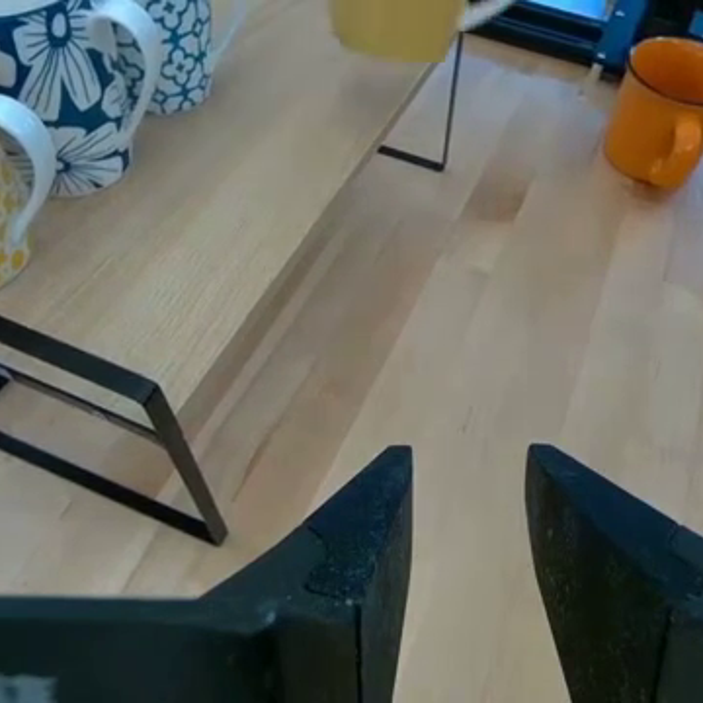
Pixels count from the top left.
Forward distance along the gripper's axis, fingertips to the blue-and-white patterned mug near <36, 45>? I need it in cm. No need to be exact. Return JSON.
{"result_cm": 22}

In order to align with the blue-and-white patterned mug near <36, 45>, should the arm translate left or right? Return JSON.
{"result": "left"}

